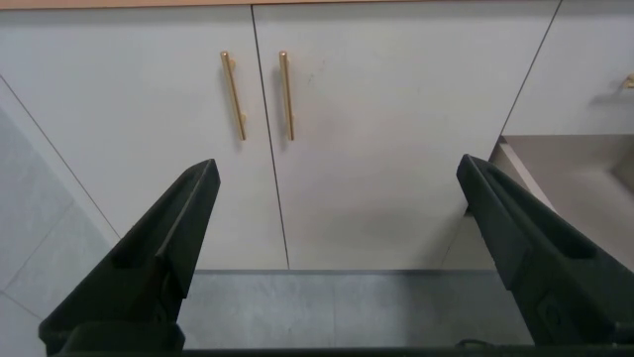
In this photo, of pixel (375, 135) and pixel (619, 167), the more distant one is pixel (619, 167).
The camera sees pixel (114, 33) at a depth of 0.429 metres.
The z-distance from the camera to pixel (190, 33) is 0.429 metres.
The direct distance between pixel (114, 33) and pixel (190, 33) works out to 0.102 metres.
